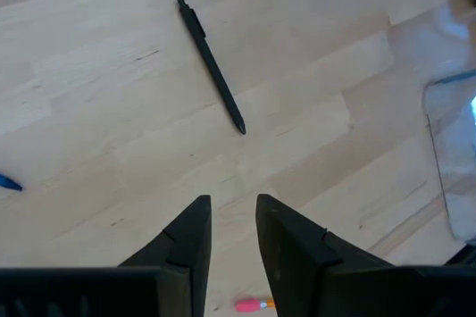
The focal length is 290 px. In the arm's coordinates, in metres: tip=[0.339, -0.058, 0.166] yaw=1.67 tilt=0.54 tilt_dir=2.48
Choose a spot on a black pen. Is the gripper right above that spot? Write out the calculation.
Black pen: at (187, 12)
Where the gripper would land: (147, 185)
Gap right in the image ≈ 0.037 m
Gap up in the image ≈ 0.166 m
Image right, in the arm's axes = (cos(yaw), sin(yaw)) = (cos(1.67), sin(1.67)) = (-0.099, 0.995)
Image up, in the arm's axes = (-sin(yaw), cos(yaw)) = (-0.995, -0.099)
Move = gap right × image right + gap up × image up = 0.037 × (-0.099, 0.995) + 0.166 × (-0.995, -0.099) = (-0.169, 0.020) m
Target = tip + move = (0.339, -0.058) + (-0.169, 0.020) = (0.170, -0.038) m
Distance to move = √((-0.169)² + 0.020²) = 0.170 m
Lined up (within 0.02 m)? 0.170 ≥ 0.02, so no
